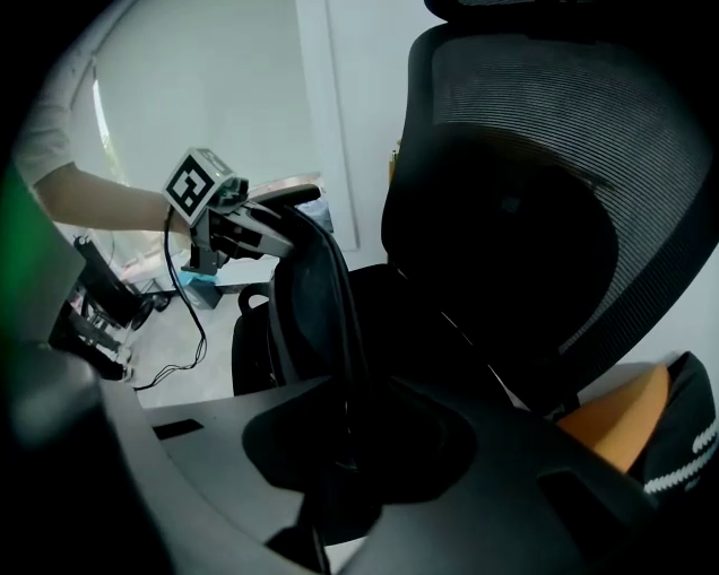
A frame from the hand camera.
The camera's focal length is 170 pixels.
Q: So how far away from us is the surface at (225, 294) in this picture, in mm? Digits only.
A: 1144
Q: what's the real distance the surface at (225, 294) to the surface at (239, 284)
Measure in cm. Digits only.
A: 22.7
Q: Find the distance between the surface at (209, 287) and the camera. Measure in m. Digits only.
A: 1.054
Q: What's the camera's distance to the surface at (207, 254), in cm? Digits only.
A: 21.3
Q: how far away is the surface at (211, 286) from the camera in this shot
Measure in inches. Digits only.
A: 42.1
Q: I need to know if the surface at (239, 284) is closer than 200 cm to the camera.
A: yes
